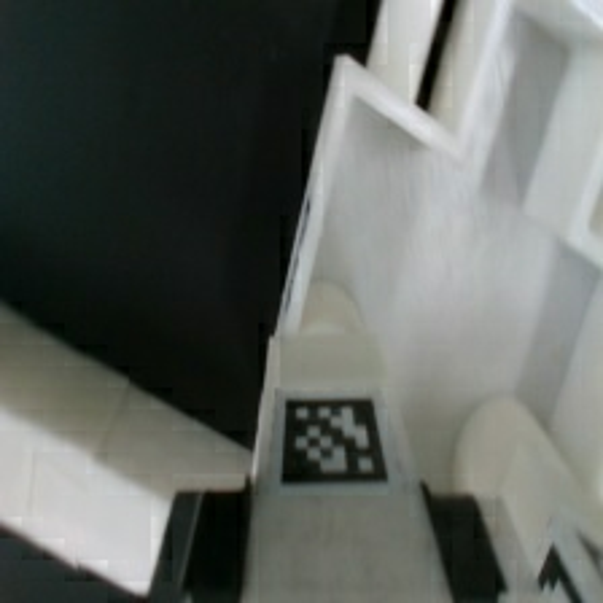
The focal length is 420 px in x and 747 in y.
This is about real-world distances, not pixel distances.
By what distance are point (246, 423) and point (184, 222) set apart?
47mm

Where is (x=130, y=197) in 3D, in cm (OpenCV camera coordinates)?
(-5.9, -1.9, 14.3)

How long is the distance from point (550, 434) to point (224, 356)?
12.0 cm

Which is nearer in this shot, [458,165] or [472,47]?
[472,47]

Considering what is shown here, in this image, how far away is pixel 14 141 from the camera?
0.140 meters

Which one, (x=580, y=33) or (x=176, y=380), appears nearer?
(x=580, y=33)

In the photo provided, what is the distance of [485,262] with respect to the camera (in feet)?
0.483

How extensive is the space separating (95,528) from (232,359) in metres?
0.052

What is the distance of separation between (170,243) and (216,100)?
32 mm

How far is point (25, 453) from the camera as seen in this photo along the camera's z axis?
12.5 cm

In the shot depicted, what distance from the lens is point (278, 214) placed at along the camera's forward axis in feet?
0.475

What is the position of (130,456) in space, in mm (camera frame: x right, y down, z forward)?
(-55, 28, 133)

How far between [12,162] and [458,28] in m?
0.145

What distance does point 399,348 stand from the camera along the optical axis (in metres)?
0.150

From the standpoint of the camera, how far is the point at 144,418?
0.479 feet

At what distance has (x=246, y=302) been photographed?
0.492ft

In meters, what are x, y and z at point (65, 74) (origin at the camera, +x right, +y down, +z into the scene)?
(-0.077, -0.040, 0.136)

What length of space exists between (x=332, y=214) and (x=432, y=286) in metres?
0.038

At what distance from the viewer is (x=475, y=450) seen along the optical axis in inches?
5.28

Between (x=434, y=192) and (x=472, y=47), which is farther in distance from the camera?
(x=434, y=192)

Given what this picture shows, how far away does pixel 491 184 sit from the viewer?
0.143 m
